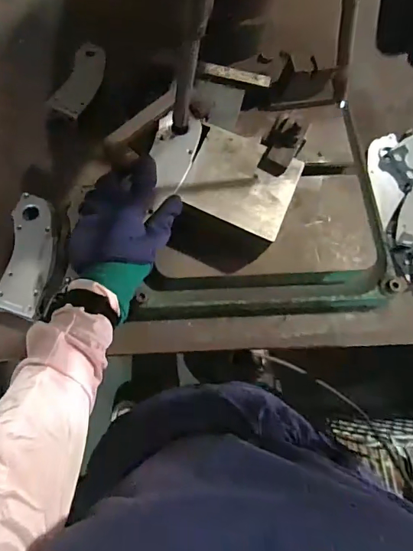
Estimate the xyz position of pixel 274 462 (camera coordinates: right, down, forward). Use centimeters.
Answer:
(4.1, 11.7, 31.8)

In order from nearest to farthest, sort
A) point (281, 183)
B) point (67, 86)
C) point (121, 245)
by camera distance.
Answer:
point (121, 245)
point (281, 183)
point (67, 86)

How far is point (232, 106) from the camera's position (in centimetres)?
60.5

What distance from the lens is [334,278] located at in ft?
2.046

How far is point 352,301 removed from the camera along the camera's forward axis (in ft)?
2.085

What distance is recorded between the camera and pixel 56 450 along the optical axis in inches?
13.85

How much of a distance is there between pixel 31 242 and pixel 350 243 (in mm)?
444

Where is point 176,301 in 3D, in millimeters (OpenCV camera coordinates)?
(-43, 30, 592)

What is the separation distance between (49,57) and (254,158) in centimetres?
44.8

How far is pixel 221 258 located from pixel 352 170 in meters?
0.266

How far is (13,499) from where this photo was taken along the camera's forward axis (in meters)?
0.301

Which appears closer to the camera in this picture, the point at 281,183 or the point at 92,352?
the point at 92,352

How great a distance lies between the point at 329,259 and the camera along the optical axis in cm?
61.2

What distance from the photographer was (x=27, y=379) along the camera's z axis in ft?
1.208

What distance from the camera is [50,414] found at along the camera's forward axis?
354 mm

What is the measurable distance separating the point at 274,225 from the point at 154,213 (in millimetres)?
143

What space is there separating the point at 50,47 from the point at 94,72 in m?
0.108

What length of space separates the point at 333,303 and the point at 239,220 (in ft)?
0.650

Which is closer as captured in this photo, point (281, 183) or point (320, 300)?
point (281, 183)

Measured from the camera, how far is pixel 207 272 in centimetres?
58.8

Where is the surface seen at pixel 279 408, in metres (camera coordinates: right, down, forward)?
(0.068, 0.124, 0.471)

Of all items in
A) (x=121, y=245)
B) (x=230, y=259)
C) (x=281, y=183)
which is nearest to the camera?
(x=121, y=245)

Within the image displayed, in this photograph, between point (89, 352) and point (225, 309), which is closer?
point (89, 352)
